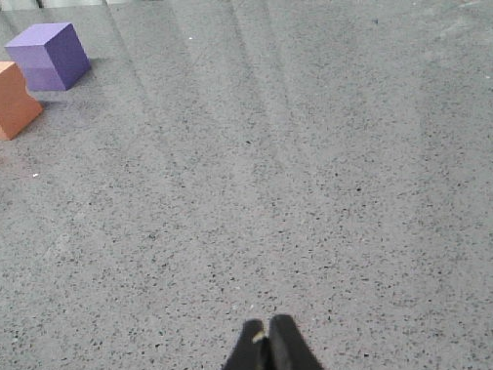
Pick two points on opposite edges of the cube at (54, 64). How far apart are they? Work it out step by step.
Real span ≈ 9.0 cm
Edge pixels: (31, 25), (68, 87)
Span in the image = √((68 − 31)² + (87 − 25)²) = 72 px
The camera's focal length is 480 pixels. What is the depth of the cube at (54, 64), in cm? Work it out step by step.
Depth = focal length × real span / span in the image = 480 × 9.0 / 72 = 60.0 cm
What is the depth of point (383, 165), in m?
0.398
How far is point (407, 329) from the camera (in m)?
0.288
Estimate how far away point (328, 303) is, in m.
0.312
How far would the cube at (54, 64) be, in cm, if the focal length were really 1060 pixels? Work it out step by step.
Depth = focal length × real span / span in the image = 1060 × 9.0 / 72 = 132.5 cm
